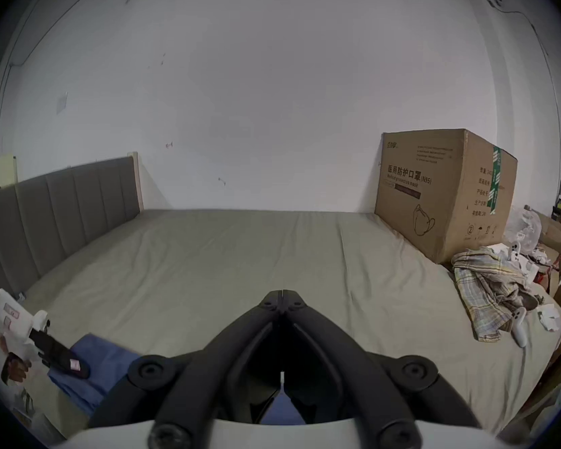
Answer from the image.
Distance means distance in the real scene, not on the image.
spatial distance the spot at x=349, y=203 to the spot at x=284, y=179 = 0.415 m
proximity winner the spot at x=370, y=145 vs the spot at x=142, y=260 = The spot at x=142, y=260
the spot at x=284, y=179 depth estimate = 1.033 m
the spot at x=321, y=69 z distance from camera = 0.789 m
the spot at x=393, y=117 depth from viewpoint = 0.876 m
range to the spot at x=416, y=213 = 0.700 m
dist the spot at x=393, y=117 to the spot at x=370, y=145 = 0.242 m
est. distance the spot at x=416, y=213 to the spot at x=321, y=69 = 0.873 m
